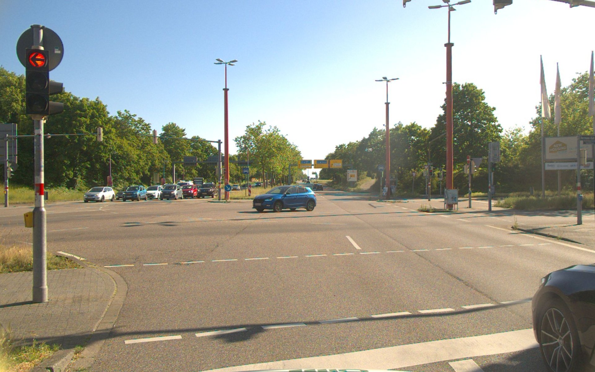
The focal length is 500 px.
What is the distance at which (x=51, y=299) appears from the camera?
6.73 m

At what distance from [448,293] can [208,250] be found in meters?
6.31

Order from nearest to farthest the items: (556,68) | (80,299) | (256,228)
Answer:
1. (80,299)
2. (256,228)
3. (556,68)

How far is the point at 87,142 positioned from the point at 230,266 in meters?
59.0

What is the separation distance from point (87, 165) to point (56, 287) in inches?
2585

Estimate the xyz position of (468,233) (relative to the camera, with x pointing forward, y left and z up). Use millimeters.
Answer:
(16209, -5366, -1564)

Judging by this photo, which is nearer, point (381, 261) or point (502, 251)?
point (381, 261)

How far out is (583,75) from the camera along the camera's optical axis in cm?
3878

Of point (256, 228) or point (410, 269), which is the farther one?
point (256, 228)

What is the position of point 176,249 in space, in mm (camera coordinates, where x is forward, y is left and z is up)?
(12063, 3035, -1529)

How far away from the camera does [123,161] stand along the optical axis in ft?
244

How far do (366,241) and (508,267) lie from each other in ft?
15.7

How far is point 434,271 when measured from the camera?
9273 mm

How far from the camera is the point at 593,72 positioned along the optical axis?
34.3m

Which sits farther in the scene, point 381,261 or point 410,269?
point 381,261

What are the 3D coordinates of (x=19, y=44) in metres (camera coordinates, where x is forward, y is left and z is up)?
(6.65, 3.75, 1.75)

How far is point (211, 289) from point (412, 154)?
229 feet

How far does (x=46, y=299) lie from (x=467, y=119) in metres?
62.9

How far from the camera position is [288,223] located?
64.8 feet

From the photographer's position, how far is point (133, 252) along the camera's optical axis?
37.7 feet

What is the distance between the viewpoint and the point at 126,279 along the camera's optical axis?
27.4ft

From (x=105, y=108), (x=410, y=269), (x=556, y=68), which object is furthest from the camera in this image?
(x=105, y=108)

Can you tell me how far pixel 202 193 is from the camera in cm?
5384
